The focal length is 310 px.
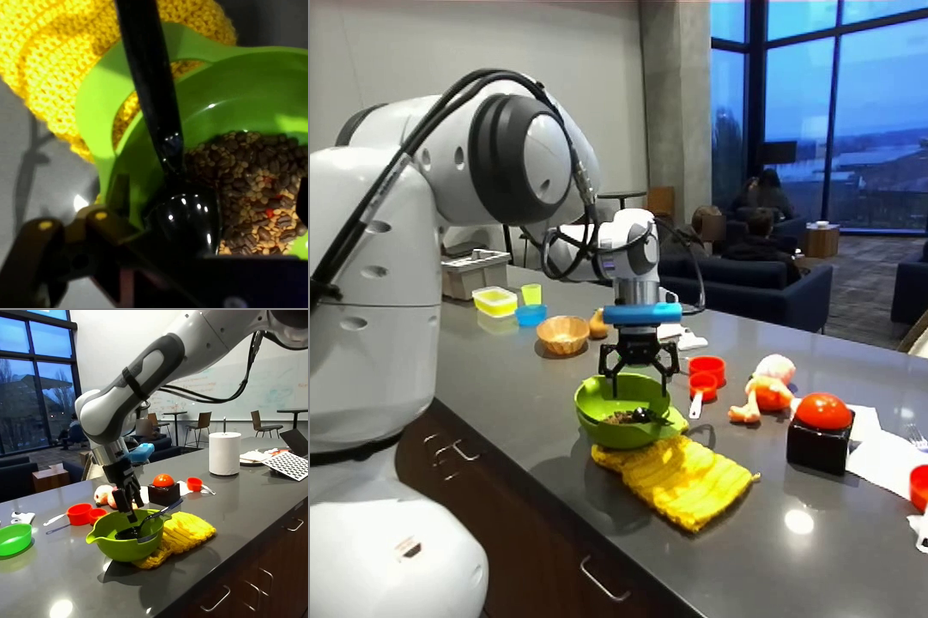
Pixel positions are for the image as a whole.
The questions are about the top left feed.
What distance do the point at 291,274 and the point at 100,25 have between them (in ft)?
0.727

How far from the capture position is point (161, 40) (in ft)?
0.519

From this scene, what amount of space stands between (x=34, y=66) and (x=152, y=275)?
8.16 inches

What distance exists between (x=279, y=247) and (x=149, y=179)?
0.119 meters

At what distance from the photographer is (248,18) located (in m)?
0.267

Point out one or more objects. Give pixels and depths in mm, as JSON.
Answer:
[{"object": "bowl", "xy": [268, 90], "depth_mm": 205}, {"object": "beans", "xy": [271, 164], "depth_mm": 238}]

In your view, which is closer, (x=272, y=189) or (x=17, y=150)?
(x=272, y=189)

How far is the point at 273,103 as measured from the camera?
215 mm

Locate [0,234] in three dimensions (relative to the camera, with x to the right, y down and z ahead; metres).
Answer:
(-0.134, 0.071, 0.275)

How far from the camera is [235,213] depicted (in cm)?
24.2

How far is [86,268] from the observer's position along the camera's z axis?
0.114 metres

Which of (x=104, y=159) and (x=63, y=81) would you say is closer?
(x=104, y=159)

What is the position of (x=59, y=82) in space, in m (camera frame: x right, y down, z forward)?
(-0.073, -0.055, 0.241)

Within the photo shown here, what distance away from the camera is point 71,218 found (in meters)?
0.275

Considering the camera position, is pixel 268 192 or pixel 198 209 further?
pixel 268 192

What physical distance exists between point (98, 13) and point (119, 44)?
0.256 feet

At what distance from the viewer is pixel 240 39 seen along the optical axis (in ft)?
0.879

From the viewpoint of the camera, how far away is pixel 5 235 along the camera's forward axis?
0.901 ft
